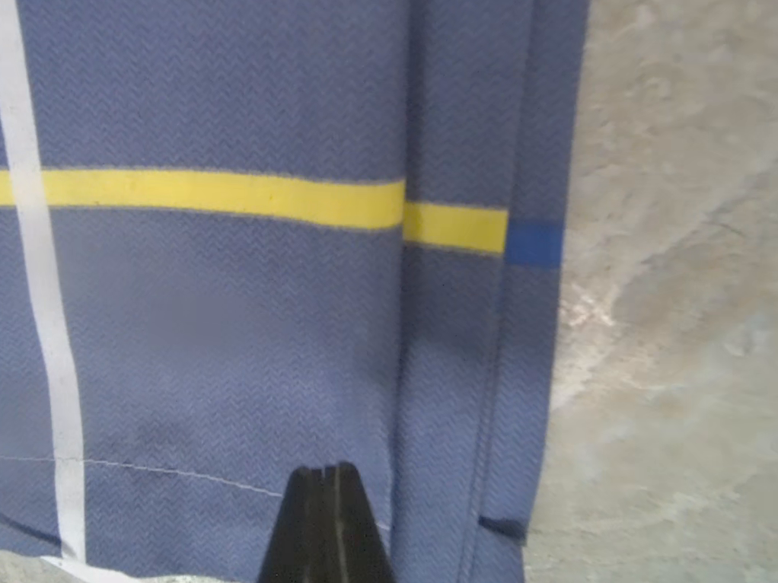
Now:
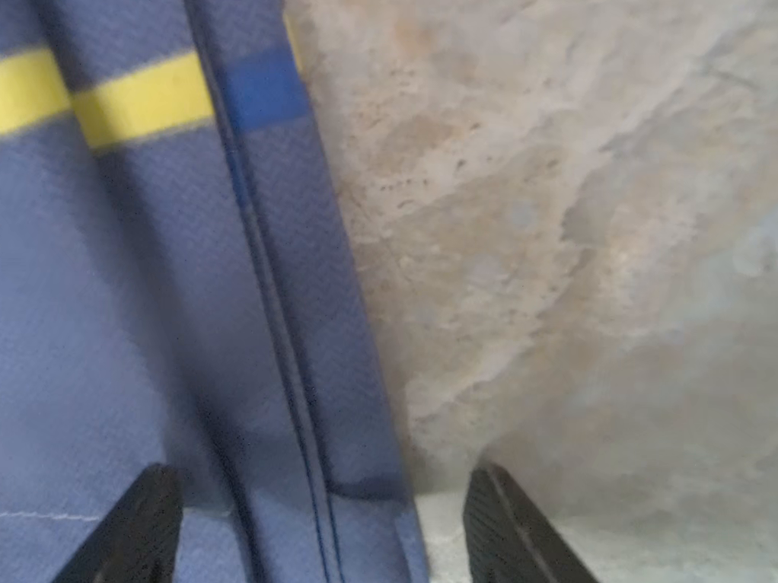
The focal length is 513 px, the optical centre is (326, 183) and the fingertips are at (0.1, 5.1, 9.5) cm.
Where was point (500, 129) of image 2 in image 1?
[575, 241]
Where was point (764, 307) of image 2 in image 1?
[744, 377]
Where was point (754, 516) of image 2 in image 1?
[731, 527]
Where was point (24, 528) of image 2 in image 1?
[206, 488]
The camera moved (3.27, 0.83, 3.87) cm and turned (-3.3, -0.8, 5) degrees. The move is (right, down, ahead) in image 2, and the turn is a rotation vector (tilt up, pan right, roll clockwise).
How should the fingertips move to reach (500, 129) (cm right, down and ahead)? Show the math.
Match in image 1: (575, 241)
Lens distortion: small
With the camera's turn undone = (575, 241) rotated by (3.3, 0.8, -5) degrees = (586, 189)
Shift in x = 586 - 500 = 86 px
Pixels from centre = 586 - 326 = 260 px
Depth = (focal length · move right - pixels from centre · move ahead) / shift = (513 · 3.27 - 260 · 3.87) / 86 = (1677.51 - 1006.2) / 86 = 671.31 / 86 = 7.8 cm
Right of the camera = (x - centre x) · depth / focal length = (500 - 326) · 7.8 / 513 = 2.6 cm
Down from the camera = (y - centre y) · depth / focal length = (129 - 183) · 7.8 / 513 = -0.8 cm
Offset = (right, down, depth) - fingertips = (2.6, -0.8, 7.8) - (0.1, 5.1, 9.5) = (2.5, -5.9, -1.7) cm
If I closed now, would that point be between the fingertips? no
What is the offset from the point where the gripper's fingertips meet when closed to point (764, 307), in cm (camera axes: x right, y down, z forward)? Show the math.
Match in image 1: (744, 377)
Lens distortion: small
With the camera's turn undone = (744, 377) rotated by (3.3, 0.8, -5) degrees = (762, 309)
Shift in x = 762 - 764 = -2 px, too small to triangulate
Estimated depth ≈ 7.7 cm
Right of the camera ≈ 6.6 cm
Down from the camera ≈ 1.7 cm
Offset = (right, down, depth) - fingertips = (6.6, 1.7, 7.7) - (0.1, 5.1, 9.5) = (6.5, -3.4, -1.8) cm
If I closed now, would that point be between the fingertips? no
